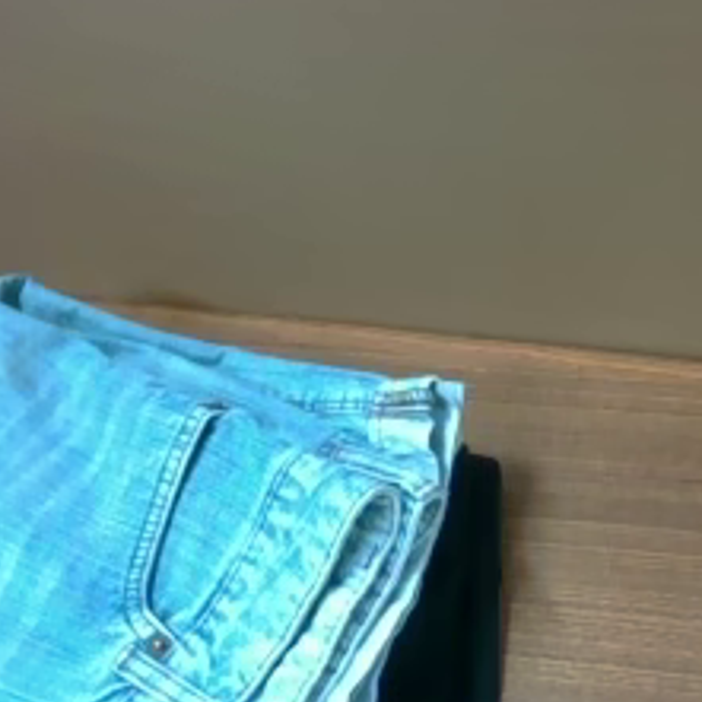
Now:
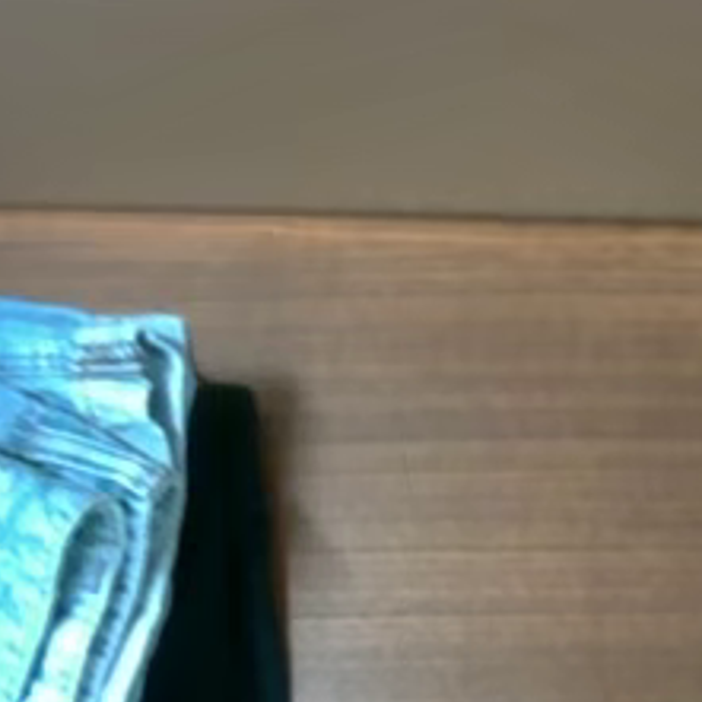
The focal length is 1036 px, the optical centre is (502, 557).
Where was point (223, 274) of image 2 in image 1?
[486, 382]
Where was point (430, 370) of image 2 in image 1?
[650, 469]
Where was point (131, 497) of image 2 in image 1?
[409, 497]
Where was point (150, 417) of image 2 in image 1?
[429, 448]
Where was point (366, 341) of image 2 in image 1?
[598, 442]
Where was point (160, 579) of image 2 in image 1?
[414, 577]
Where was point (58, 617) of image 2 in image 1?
[332, 584]
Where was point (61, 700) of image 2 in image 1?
[322, 649]
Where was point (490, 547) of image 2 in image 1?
[688, 616]
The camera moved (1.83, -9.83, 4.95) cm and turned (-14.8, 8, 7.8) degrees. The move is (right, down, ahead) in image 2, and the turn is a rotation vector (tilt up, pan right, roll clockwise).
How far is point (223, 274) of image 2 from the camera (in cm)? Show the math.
In image 1: (486, 382)
Lens distortion: small
Without the rotation = (486, 382) rotated by (14.8, -8, -7.8) degrees = (287, 98)
Parallax in y = 98 − 274 = -176 px
Pixels from centre = 98 − 557 = -459 px
Depth = (focal length × move down − pixels from centre × move ahead) / parallax = (1036 × (-9.83) − (-459) × 4.95) / (-176) = (-10183.88 − (-2272.05)) / (-176) = -7911.83 / (-176) = 45.0 cm
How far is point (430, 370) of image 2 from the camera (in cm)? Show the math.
In image 1: (650, 469)
Lens distortion: small
Without the rotation = (650, 469) rotated by (14.8, -8, -7.8) degrees = (476, 179)
Parallax in y = 179 − 370 = -191 px
Pixels from centre = 179 − 557 = -378 px
Depth = (focal length × move down − pixels from centre × move ahead) / parallax = (1036 × (-9.83) − (-378) × 4.95) / (-191) = (-10183.88 − (-1871.1)) / (-191) = -8312.78 / (-191) = 43.5 cm
